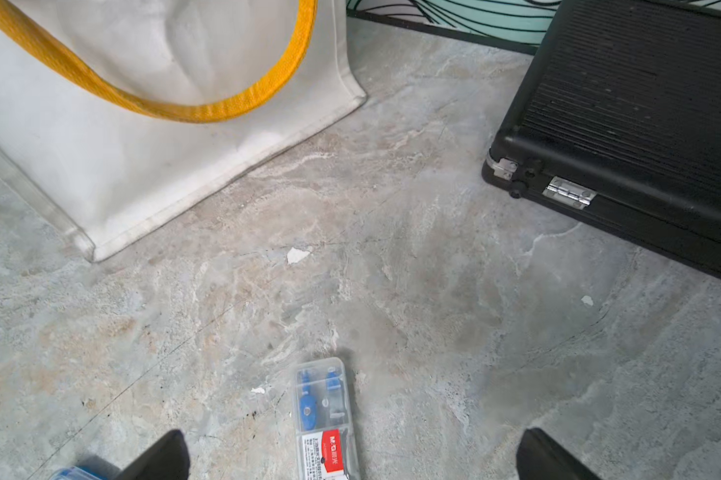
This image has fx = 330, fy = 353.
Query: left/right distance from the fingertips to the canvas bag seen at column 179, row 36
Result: Should be 0.119 m left.
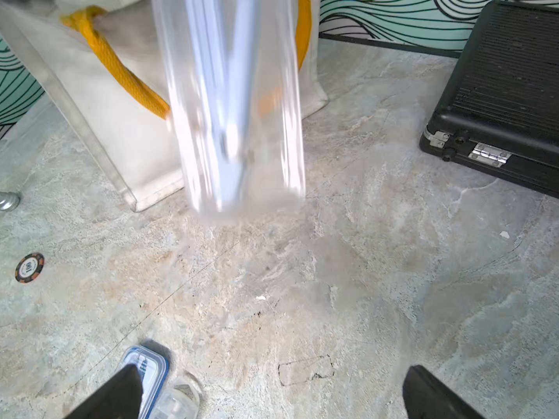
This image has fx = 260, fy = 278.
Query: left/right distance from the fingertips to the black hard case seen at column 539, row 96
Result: Should be 0.279 m right.
